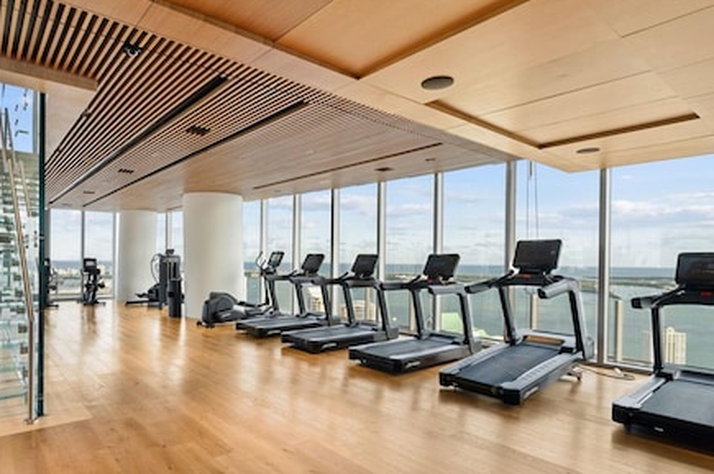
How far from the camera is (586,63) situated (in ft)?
12.0

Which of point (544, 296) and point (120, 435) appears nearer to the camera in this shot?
point (120, 435)

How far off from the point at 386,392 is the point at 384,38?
3.42 m

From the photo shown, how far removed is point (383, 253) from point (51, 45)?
22.5 ft

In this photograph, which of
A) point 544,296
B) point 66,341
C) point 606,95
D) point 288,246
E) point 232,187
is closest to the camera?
point 606,95

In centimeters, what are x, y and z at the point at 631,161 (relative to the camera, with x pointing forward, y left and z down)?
(642, -354, -97)

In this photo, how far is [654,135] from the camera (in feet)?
17.4

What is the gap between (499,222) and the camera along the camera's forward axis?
760cm

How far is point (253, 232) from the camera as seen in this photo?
12.9 metres

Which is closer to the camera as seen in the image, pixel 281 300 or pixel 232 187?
pixel 232 187

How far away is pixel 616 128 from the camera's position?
5.23m

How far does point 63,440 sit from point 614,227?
716 cm

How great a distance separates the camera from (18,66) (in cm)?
338

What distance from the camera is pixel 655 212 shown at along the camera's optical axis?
6.57m

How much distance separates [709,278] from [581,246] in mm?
2105

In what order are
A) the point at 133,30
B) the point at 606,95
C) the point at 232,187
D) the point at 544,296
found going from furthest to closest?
the point at 232,187 → the point at 544,296 → the point at 606,95 → the point at 133,30

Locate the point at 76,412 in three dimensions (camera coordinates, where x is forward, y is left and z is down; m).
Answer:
(3.54, 2.56, 1.60)

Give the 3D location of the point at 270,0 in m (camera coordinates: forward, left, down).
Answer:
(2.75, 0.56, -1.47)

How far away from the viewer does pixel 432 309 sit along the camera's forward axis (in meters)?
8.23

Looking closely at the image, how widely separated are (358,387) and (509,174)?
4.41 m

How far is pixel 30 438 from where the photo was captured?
9.71 feet

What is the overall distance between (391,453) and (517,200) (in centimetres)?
527
